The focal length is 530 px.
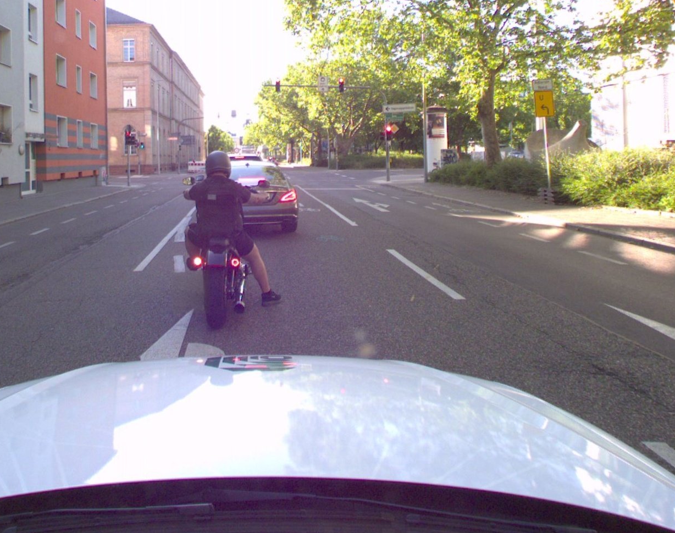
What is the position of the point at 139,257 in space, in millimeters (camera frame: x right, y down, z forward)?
(-3085, -104, 8022)

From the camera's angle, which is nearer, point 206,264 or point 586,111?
point 206,264

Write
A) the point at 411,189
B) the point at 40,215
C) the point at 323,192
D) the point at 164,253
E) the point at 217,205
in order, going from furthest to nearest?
the point at 411,189 → the point at 323,192 → the point at 40,215 → the point at 164,253 → the point at 217,205

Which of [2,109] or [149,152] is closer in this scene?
[2,109]

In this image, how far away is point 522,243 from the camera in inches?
393

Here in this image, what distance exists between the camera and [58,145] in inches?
861

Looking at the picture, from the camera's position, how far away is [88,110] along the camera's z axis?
25205 millimetres

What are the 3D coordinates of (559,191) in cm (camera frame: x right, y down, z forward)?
(591, -217, 1585)

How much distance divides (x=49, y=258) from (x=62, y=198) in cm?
1267

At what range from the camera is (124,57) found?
1707 inches

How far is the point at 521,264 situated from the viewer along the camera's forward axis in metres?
8.16

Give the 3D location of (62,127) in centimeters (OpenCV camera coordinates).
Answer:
(-1273, -616, 2220)

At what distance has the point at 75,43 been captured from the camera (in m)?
22.7

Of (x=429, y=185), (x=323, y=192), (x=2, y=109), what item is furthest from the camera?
(x=429, y=185)

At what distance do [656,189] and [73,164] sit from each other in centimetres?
2220

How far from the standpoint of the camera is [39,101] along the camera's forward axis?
19164 millimetres

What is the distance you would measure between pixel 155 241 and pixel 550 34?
1873 centimetres

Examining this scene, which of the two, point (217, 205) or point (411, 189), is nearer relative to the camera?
point (217, 205)

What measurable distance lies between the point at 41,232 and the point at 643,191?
44.2 ft

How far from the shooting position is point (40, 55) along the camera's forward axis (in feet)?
62.2

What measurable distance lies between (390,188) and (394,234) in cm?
1596

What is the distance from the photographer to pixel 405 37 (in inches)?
1026

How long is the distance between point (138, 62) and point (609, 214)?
137 ft
